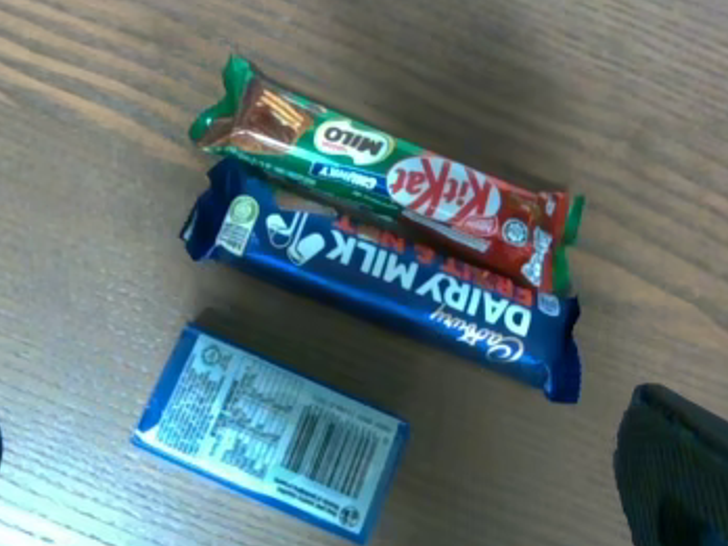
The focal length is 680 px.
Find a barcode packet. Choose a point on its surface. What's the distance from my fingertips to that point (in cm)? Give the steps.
Where the fingertips would meet: at (295, 420), depth ≈ 9.5 cm
Barcode packet: at (252, 423), depth ≈ 20.2 cm
Ahead = object depth - fingertip depth = 20.2 - 9.5 = 10.7 cm
Right of the fingertips ≈ -1.4 cm
Down from the fingertips ≈ 3.9 cm
Straight-line distance = sqrt(ahead^2 + right^2 + down^2) = sqrt(10.7^2 + (-1.4)^2 + 3.9^2) = 11.5 cm
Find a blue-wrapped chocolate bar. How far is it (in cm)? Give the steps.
Location: (258, 229)
Edges: (196, 202), (576, 352)
Span in the image = sqrt((576 - 196)^2 + (352 - 202)^2) = 409 px
True span ≈ 13.7 cm
Distance from the camera = focal length * true span / span in the image = 680 * 13.7 / 409 = 22.8 cm
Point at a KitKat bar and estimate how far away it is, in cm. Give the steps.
Location: (503, 224)
Edges: (218, 103), (565, 245)
Span in the image = sqrt((565 - 218)^2 + (245 - 103)^2) = 375 px
True span ≈ 13.2 cm
Distance from the camera = focal length * true span / span in the image = 680 * 13.2 / 375 = 23.9 cm
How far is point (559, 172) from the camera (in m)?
0.26
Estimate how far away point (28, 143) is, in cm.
24.0
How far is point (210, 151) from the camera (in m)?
0.24
